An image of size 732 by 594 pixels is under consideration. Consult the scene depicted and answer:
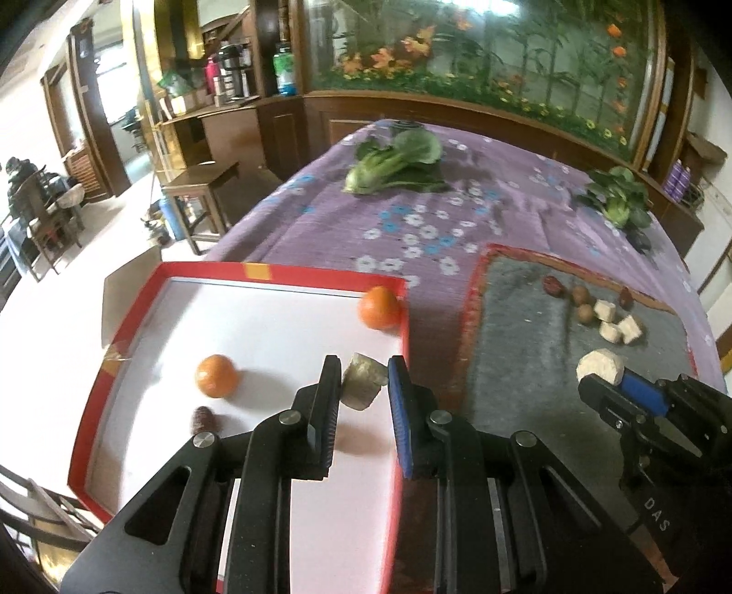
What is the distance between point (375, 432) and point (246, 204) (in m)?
0.99

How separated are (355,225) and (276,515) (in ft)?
1.09

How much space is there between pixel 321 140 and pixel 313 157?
125 mm

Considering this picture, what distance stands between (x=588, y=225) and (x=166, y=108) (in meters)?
2.13

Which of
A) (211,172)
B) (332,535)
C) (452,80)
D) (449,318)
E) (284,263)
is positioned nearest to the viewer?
(332,535)

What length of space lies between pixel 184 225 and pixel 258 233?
54.25 inches

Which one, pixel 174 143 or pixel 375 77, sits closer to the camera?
pixel 375 77

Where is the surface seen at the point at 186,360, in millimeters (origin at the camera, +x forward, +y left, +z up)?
(205, 152, -54)

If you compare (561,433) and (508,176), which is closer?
(561,433)

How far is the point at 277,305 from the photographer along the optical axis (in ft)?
0.81

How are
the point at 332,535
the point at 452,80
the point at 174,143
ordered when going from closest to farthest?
the point at 332,535 < the point at 452,80 < the point at 174,143

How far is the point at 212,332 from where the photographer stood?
0.23 metres

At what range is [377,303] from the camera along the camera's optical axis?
0.21 meters

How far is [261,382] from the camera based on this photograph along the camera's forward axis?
197mm

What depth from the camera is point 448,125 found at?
1.09 metres

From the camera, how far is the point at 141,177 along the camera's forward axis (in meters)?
2.49

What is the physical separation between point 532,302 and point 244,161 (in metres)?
1.61

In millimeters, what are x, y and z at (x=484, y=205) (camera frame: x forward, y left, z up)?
(377, -182, 138)

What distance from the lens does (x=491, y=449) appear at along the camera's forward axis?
0.07 m

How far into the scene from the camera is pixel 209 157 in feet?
5.54

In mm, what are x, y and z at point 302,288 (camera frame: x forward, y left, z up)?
(256, 55, 9)

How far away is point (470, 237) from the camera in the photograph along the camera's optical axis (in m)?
0.33

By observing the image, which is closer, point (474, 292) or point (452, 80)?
point (474, 292)
